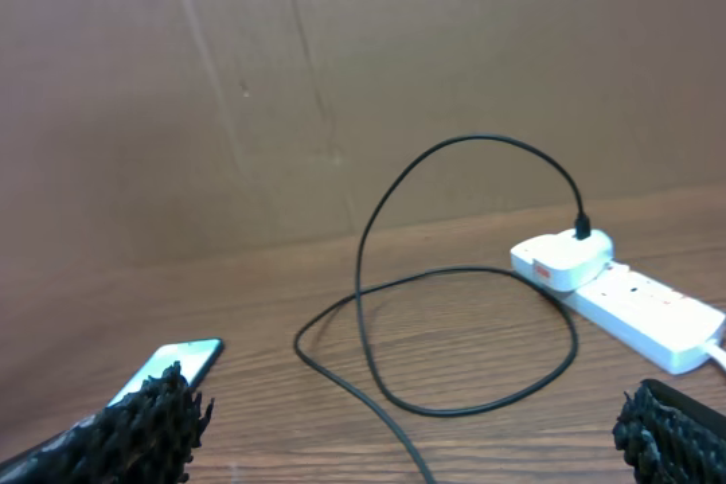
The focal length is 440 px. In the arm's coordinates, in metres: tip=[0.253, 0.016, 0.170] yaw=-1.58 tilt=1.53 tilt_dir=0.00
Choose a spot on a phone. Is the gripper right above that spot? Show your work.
Phone: at (196, 354)
Going straight down, the gripper lands: below the image
Error right in the image ≈ -0.265 m
Error up in the image ≈ 0.267 m
Image right, in the arm's axes = (cos(yaw), sin(yaw)) = (cos(-1.58), sin(-1.58)) = (-0.009, -1.000)
Image up, in the arm's axes = (-sin(yaw), cos(yaw)) = (1.000, -0.009)
Move = error right × image right + error up × image up = -0.265 × (-0.009, -1.000) + 0.267 × (1.000, -0.009) = (0.269, 0.263) m
Goal = tip + move = (0.253, 0.016) + (0.269, 0.263) = (0.522, 0.279) m
Length of the move = √(0.269² + 0.263²) = 0.376 m
Lined up (within 0.02 m)? 0.376 ≥ 0.02, so no
